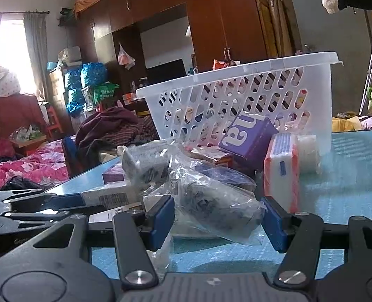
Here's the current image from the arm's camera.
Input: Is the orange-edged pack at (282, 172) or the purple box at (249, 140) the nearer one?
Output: The orange-edged pack.
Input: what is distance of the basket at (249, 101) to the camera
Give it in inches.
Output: 11.9 in or so.
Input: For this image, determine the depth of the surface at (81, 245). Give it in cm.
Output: Approximately 7.3 cm.
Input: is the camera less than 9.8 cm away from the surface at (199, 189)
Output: No.
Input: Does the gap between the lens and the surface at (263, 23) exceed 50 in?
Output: Yes.
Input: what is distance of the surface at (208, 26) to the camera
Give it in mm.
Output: The surface at (208, 26) sits about 2530 mm away.
